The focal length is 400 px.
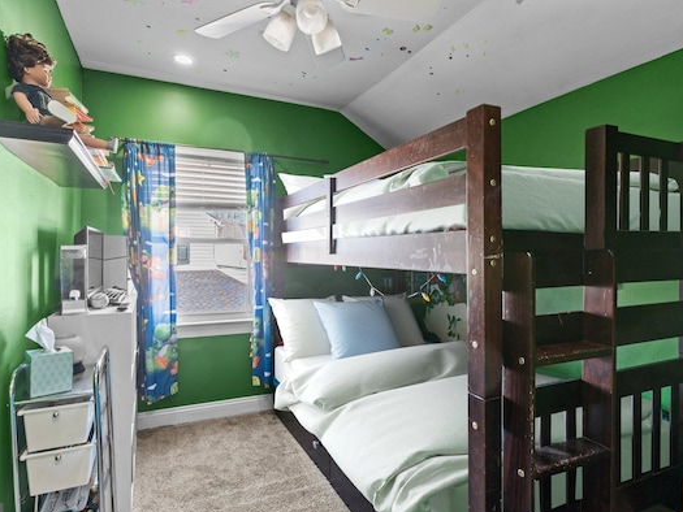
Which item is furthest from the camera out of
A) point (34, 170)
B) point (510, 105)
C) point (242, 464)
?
point (510, 105)

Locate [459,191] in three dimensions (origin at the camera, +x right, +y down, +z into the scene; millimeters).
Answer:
(378, -206, 1282)

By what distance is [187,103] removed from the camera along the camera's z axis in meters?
3.00

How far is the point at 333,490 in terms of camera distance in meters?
2.10

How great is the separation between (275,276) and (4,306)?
198 centimetres

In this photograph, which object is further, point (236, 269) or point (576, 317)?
point (236, 269)

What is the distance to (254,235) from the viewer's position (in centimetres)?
313

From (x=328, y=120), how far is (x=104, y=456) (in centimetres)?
293

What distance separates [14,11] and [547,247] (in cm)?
213

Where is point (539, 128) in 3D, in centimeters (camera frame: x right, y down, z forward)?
(131, -85, 267)

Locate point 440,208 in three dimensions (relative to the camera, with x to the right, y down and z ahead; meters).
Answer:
(0.34, -0.16, 1.38)

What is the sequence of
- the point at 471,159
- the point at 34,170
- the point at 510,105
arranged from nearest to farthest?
the point at 471,159 → the point at 34,170 → the point at 510,105

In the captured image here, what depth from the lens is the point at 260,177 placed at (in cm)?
315

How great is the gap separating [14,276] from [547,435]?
1.95 meters

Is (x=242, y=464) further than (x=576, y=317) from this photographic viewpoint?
Yes

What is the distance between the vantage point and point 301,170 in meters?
3.39

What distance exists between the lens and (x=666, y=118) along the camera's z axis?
2030 millimetres

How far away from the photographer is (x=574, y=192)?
4.64 ft

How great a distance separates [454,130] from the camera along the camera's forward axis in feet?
4.25

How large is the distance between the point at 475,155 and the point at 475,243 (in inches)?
10.4

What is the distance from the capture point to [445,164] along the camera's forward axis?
1.43m

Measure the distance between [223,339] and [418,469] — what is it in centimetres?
213

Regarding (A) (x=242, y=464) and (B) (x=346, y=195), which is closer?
(B) (x=346, y=195)
